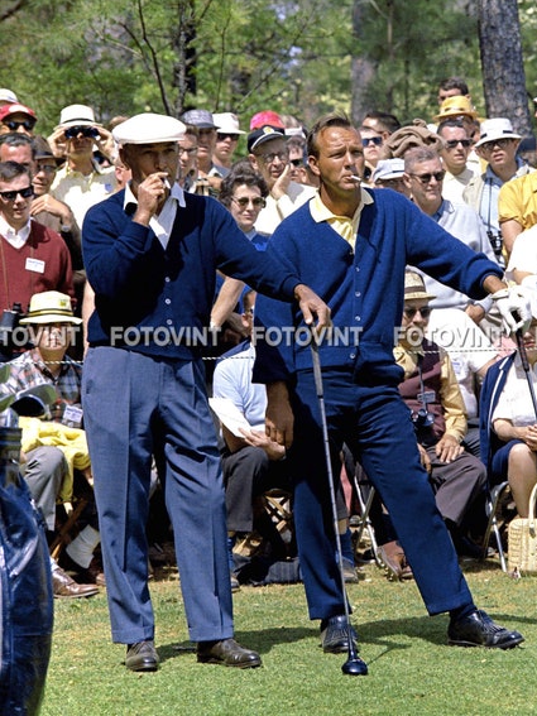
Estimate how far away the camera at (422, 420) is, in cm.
1946.9
